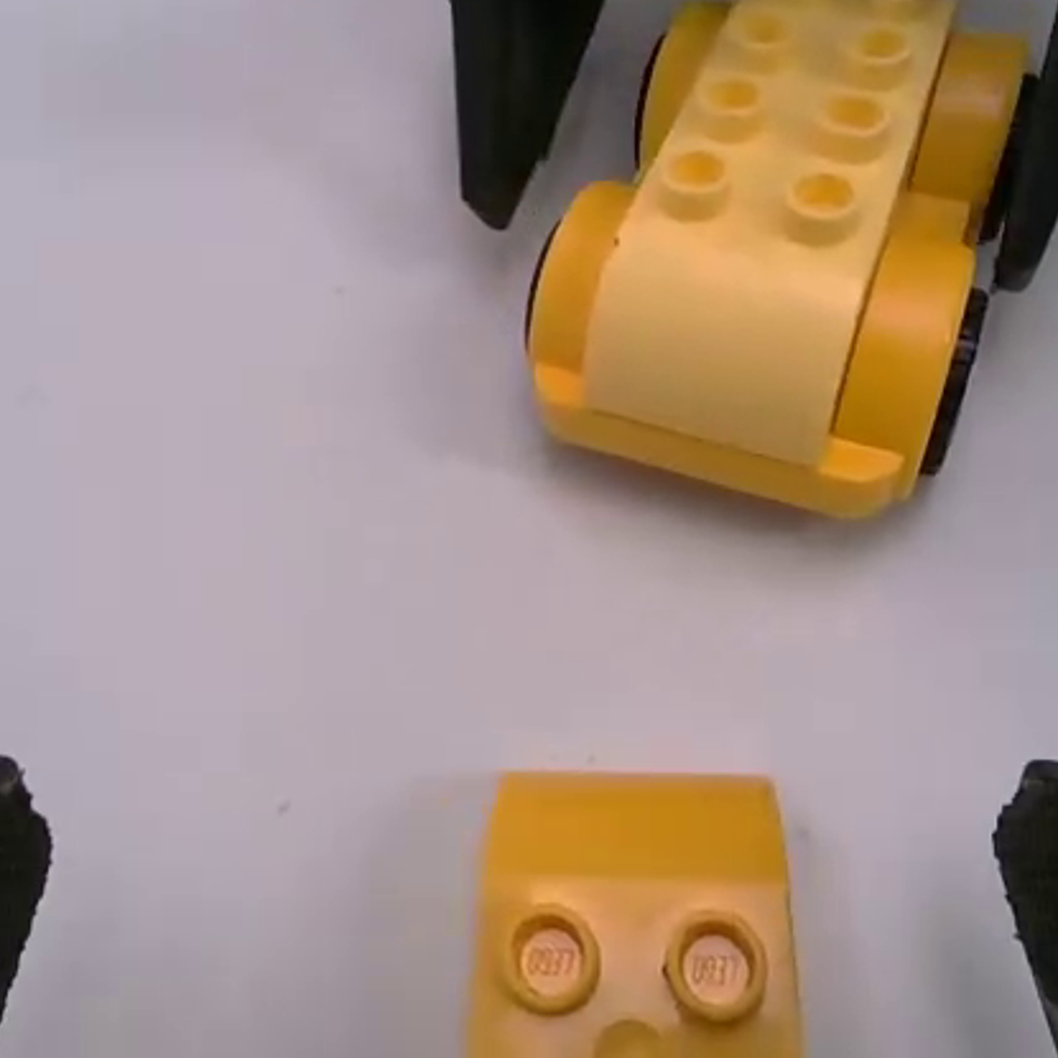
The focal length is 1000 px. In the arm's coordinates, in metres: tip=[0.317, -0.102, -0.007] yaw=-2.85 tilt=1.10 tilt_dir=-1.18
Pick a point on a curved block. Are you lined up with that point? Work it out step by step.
Curved block: at (641, 919)
Spot straight below the gripper: (536, 849)
Offset right in the image: about 0.010 m
Offset up in the image: about -0.007 m
Image right, in the arm's axes = (cos(yaw), sin(yaw)) = (cos(-2.85), sin(-2.85)) = (-0.958, -0.287)
Image up, in the arm's axes = (-sin(yaw), cos(yaw)) = (0.287, -0.958)
Move = offset right * image right + offset up * image up = 0.010 * (-0.958, -0.287) + (-0.007) * (0.287, -0.958) = (-0.012, 0.004) m
Target = tip + move = (0.317, -0.102) + (-0.012, 0.004) = (0.305, -0.098) m
Length of the move = sqrt((-0.012)^2 + 0.004^2) = 0.013 m
Lined up (within 0.02 m)? 0.013 < 0.02, so yes
